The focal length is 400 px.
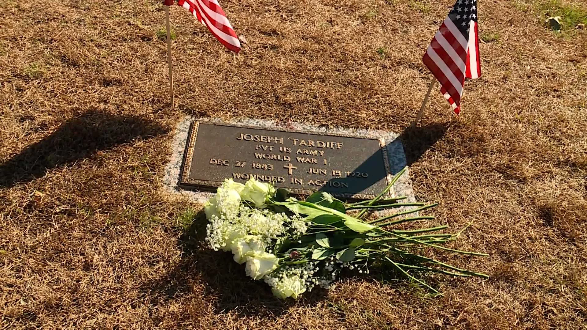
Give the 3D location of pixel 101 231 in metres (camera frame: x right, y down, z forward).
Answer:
(-1.25, 0.43, 2.58)

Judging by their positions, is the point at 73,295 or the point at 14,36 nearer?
the point at 73,295

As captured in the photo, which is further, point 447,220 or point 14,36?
point 14,36

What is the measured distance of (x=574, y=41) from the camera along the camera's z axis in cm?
504

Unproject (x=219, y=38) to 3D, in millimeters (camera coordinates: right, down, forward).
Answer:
(-548, -937, 2928)

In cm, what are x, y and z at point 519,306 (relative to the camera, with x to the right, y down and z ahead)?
(148, 93, 259)

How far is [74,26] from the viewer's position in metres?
4.03

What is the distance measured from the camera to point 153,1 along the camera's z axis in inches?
178

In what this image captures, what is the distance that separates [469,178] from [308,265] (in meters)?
1.71

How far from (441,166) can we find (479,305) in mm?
1205

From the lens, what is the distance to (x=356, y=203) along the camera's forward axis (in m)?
2.87

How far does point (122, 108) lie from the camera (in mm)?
3338

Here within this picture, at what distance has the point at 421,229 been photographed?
267cm

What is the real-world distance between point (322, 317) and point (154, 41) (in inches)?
124

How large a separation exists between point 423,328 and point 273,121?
6.49 feet

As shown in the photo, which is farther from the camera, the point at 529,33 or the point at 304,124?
the point at 529,33

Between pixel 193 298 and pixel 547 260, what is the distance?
2.47 m

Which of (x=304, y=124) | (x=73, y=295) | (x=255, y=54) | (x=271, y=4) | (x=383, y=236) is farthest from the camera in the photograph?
(x=271, y=4)

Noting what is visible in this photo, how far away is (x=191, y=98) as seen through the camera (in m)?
3.53

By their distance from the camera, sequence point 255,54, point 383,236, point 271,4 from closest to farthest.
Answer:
point 383,236, point 255,54, point 271,4

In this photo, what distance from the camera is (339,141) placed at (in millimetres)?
3338

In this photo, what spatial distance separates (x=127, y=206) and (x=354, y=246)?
1.56 m

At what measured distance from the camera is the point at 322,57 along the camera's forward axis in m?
4.23
